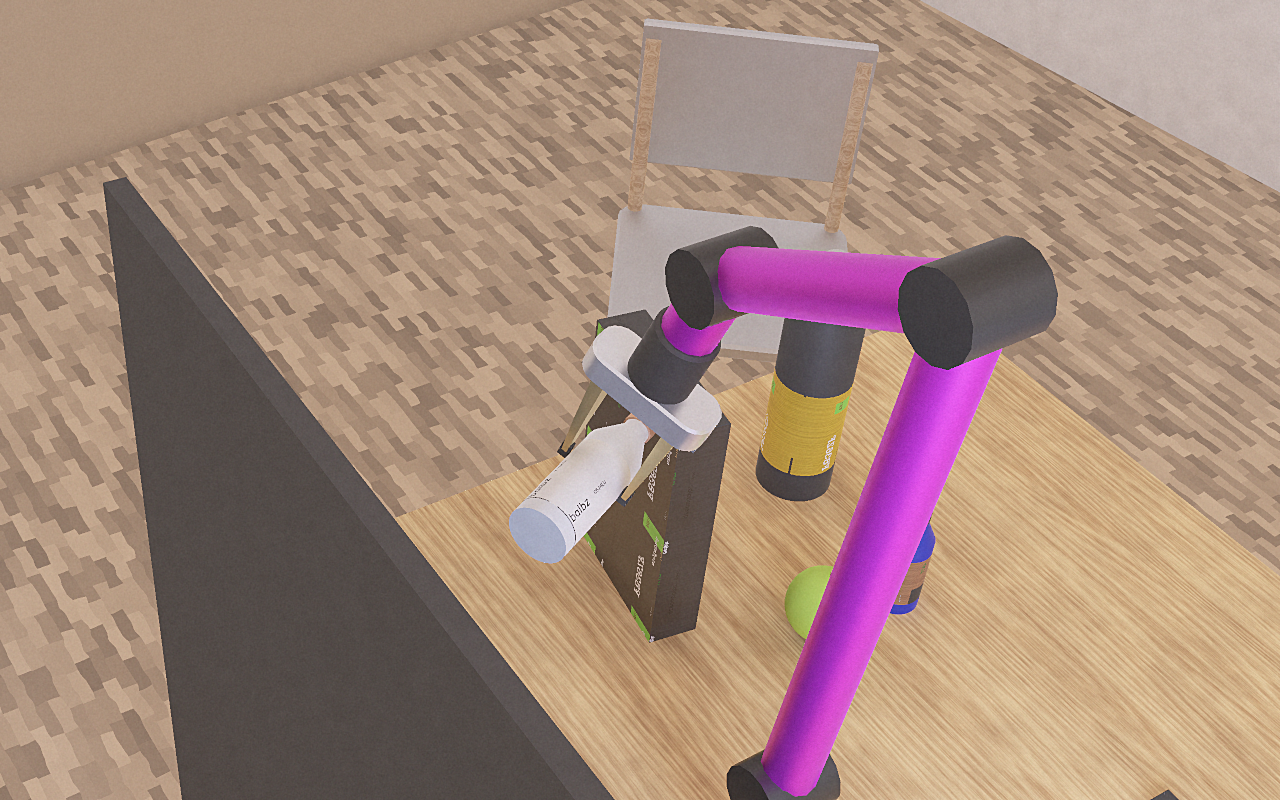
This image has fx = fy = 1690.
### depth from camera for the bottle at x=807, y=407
184 centimetres

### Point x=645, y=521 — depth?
168 centimetres

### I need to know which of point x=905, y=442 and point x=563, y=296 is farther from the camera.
point x=563, y=296

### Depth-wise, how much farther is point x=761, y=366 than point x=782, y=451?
175 centimetres

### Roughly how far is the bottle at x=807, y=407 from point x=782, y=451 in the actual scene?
7 centimetres

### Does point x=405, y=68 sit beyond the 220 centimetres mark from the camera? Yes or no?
yes

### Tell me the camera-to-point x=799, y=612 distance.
173 centimetres

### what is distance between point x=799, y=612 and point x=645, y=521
19 centimetres

